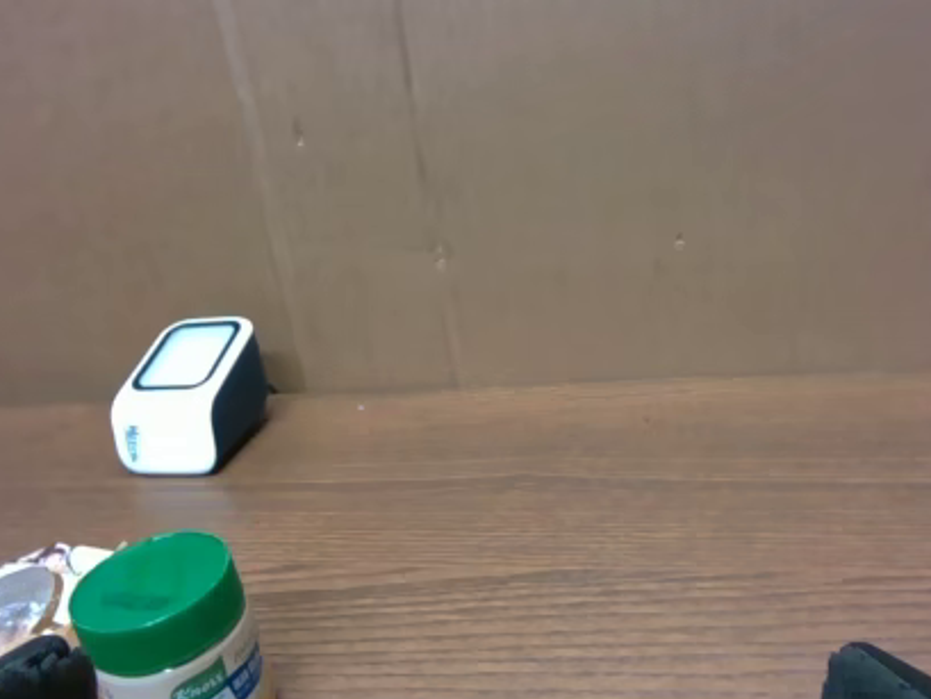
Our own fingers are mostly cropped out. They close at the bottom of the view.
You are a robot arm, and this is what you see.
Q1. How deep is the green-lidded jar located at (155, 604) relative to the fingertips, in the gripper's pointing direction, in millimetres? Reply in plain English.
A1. Counting only the direction the gripper points, the green-lidded jar located at (155, 604) is ahead of the jaw tips by 159 mm.

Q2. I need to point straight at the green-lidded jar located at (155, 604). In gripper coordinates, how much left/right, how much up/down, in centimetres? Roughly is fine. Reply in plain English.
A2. Aligning the claw with the green-lidded jar located at (155, 604) in the gripper's own frame takes 13 cm to the left and 12 cm down.

